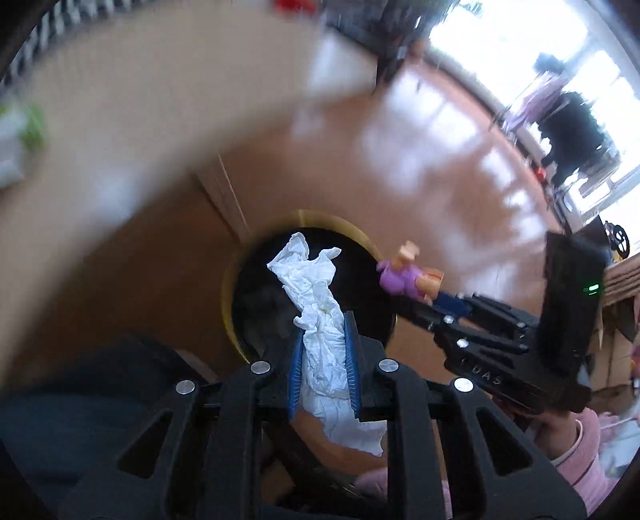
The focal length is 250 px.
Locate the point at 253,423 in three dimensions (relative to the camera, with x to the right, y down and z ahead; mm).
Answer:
(-18, 45, 55)

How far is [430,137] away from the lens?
44.14 inches

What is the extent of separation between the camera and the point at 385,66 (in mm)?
925

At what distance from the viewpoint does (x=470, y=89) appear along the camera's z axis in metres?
2.043

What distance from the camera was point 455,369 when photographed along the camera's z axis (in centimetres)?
13.1

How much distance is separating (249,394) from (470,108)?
2.875 metres

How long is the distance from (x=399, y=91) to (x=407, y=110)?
24.6 cm

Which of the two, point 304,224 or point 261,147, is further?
point 261,147

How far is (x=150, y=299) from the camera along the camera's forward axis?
463mm

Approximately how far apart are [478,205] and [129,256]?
1.421 metres

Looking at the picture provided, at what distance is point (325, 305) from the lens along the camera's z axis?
126mm

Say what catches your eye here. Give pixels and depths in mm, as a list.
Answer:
- crumpled white tissue (316, 304): 126 mm

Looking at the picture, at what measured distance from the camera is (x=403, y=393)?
0.064m

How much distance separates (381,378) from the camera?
0.074 meters

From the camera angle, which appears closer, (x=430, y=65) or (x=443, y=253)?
(x=443, y=253)

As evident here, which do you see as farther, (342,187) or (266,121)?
(342,187)

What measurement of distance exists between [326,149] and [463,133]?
1.270 metres

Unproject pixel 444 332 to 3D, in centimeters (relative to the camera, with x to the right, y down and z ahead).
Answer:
(8.8, 5.1, 15.4)
